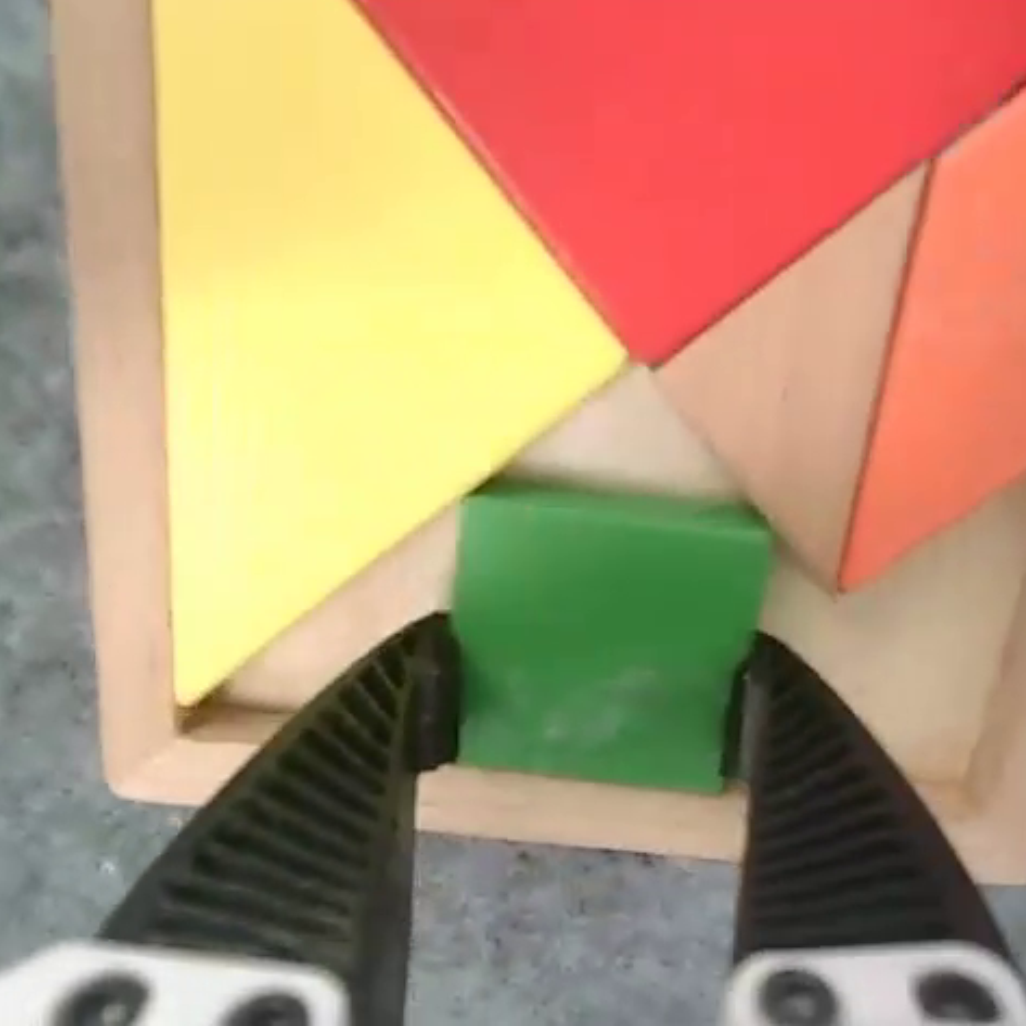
1. Any idea how wide the green square is?
3.9 cm
2. Report the depth value at the green square.
13.0 cm
